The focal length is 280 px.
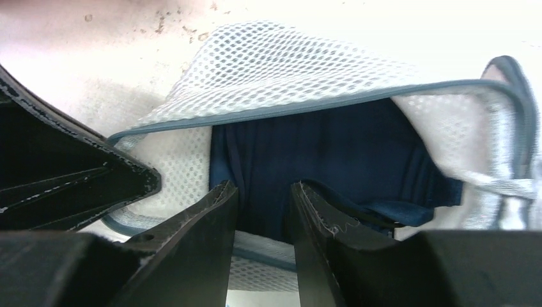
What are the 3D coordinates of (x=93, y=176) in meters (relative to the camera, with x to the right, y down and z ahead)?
(-0.082, 0.011, 0.129)

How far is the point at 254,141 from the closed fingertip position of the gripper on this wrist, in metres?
0.03

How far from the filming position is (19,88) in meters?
0.10

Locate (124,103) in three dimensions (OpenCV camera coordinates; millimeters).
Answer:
(-122, -42, 232)

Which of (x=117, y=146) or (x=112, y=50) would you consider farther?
(x=112, y=50)

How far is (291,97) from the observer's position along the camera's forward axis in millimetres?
126

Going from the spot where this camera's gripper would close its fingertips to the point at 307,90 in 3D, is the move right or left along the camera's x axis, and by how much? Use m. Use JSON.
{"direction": "right", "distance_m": 0.020}

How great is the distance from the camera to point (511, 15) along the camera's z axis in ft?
0.90

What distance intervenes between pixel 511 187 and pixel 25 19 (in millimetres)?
359

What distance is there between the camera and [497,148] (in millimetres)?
125

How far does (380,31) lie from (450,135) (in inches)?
6.54

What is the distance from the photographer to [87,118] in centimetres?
22.8

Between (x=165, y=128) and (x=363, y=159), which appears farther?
(x=363, y=159)

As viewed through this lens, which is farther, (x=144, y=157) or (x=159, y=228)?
(x=144, y=157)

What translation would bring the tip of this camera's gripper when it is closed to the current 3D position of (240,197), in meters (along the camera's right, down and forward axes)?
(-0.013, 0.008, 0.011)

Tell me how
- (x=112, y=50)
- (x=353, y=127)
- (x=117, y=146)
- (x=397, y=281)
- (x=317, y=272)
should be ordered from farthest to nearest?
(x=112, y=50), (x=353, y=127), (x=117, y=146), (x=317, y=272), (x=397, y=281)

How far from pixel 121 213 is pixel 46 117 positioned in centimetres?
8.1

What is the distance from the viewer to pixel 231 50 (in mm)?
152

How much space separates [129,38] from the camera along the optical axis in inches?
9.43

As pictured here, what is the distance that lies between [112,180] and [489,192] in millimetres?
181

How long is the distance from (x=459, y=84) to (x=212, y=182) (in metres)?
0.14

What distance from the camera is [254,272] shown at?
15.2 cm

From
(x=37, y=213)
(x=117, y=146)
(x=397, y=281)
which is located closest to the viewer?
(x=397, y=281)

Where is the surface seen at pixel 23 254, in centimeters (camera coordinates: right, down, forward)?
(-2.8, 1.2, 3.2)

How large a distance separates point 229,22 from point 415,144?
18.8cm

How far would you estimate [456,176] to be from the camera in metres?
0.13

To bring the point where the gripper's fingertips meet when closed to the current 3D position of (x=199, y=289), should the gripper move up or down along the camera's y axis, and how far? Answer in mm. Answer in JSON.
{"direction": "down", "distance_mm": 18}
